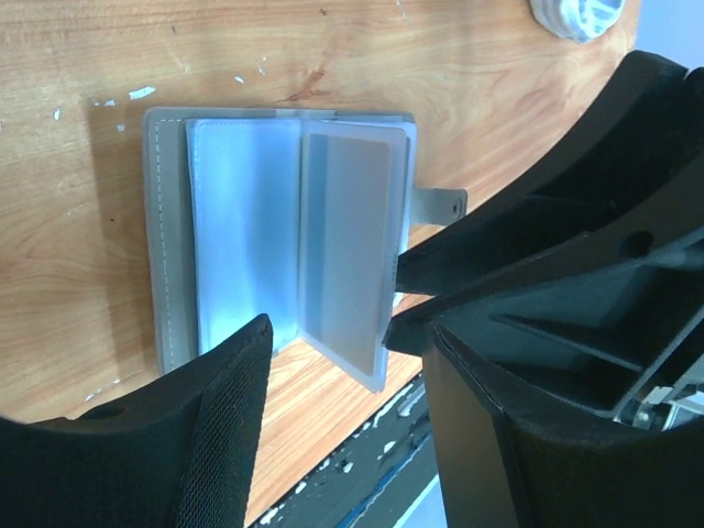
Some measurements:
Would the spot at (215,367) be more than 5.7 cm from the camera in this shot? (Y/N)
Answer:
Y
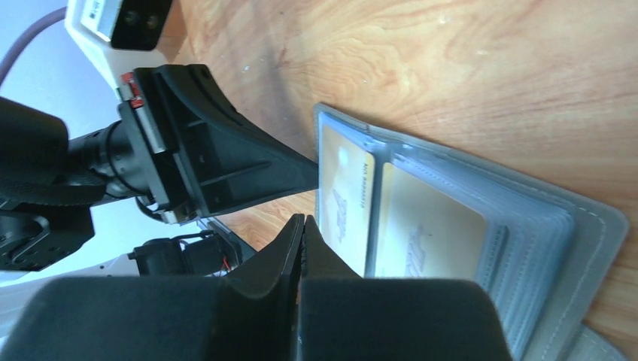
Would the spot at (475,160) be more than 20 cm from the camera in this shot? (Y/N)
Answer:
N
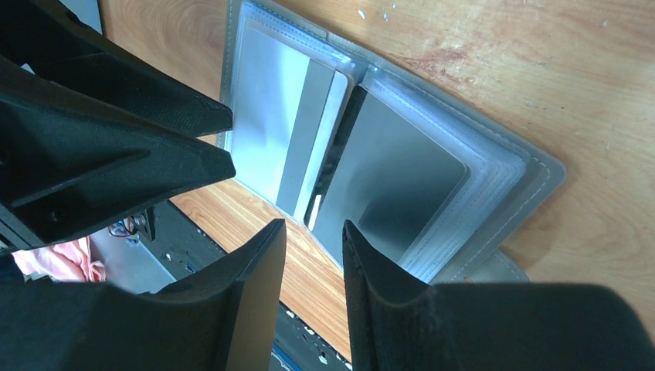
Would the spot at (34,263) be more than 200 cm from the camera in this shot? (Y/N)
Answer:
N
